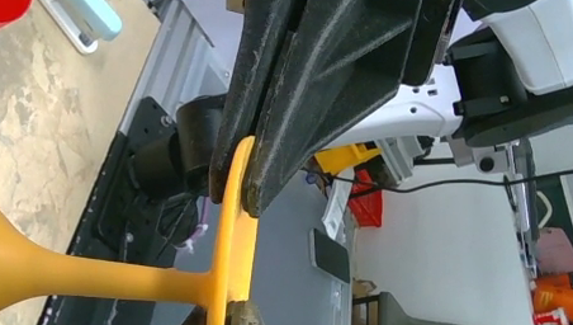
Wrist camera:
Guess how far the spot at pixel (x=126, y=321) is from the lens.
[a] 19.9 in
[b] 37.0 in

a

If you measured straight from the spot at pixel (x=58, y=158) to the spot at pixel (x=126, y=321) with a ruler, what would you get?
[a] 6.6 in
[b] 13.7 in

a

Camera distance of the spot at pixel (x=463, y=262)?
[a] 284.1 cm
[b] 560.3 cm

a

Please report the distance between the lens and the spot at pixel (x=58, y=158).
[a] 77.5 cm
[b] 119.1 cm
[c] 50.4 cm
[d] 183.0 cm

c

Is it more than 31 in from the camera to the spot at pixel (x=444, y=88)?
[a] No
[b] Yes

a

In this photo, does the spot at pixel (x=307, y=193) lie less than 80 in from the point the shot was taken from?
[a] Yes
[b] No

a

